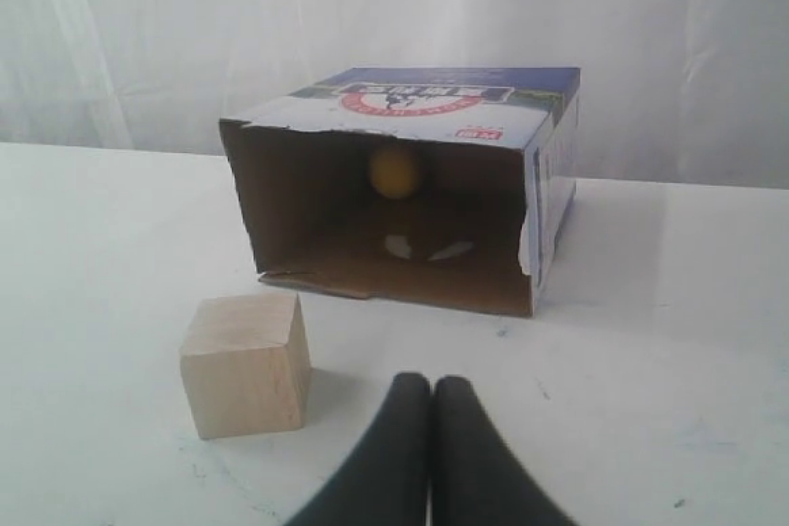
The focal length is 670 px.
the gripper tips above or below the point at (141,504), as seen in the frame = above
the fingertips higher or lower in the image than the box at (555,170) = lower
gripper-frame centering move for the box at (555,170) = 3.8 in right; 1.9 in down
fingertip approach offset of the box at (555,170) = 15.2 in
